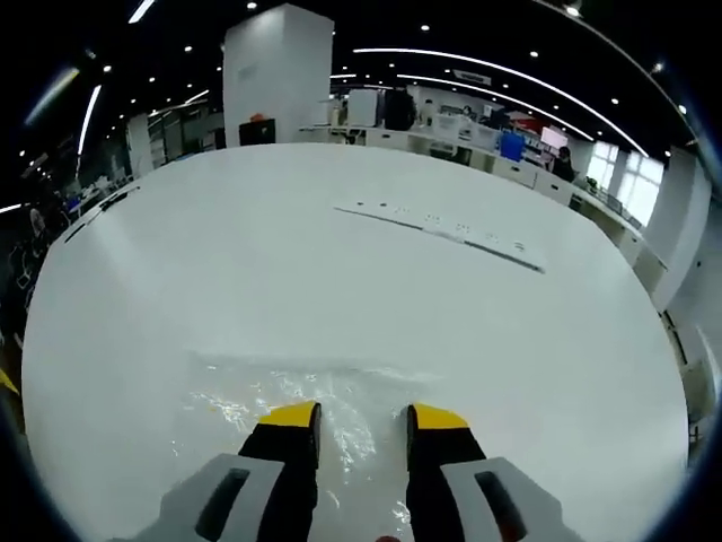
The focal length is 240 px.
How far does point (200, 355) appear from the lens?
0.454 feet

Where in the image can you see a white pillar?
[276, 73]

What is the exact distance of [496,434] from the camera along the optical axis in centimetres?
10.9

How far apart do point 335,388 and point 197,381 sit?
9.5cm

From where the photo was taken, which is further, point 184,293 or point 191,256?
point 191,256

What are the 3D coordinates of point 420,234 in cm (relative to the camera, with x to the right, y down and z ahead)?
(7.1, -6.7, 27.9)

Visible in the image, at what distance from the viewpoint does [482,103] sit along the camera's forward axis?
141.00 inches

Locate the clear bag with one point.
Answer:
[282, 395]

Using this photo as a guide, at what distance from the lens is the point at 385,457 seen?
4.04 inches

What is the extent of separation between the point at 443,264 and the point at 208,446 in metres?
0.250

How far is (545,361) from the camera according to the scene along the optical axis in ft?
0.478

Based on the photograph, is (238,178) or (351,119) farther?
(351,119)

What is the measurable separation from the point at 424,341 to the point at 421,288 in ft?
0.185

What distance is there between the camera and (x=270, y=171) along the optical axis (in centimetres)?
50.0

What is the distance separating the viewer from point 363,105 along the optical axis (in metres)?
1.587

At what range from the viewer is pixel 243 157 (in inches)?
27.27

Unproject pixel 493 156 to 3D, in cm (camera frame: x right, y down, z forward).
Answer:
(116.5, -117.6, 163.5)

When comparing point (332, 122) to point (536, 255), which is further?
point (332, 122)

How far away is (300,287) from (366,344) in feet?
0.253

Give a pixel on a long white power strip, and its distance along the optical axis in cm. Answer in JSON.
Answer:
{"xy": [446, 232], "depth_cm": 28.7}
